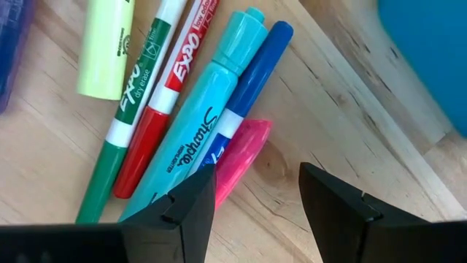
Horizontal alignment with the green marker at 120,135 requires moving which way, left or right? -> That's left.
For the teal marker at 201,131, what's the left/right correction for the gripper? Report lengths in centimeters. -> 2.5cm to the left, roughly.
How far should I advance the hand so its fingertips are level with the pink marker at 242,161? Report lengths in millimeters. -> It's 6mm.
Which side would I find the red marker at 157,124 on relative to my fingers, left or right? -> Pretty sure it's left.
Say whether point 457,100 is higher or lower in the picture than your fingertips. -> Point 457,100 is higher in the picture.
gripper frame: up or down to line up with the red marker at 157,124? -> In gripper coordinates, pointing straight at the red marker at 157,124 requires the gripper to move up.
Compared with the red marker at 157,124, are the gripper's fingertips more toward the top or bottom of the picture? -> The gripper's fingertips are closer to the bottom edge than the red marker at 157,124.
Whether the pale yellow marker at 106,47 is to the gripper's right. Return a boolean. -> False
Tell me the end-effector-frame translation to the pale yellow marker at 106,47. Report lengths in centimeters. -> The gripper should go 6.5cm to the left, 5.4cm up and 1.0cm forward.
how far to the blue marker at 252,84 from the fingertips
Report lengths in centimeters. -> Distance is 4.0cm.
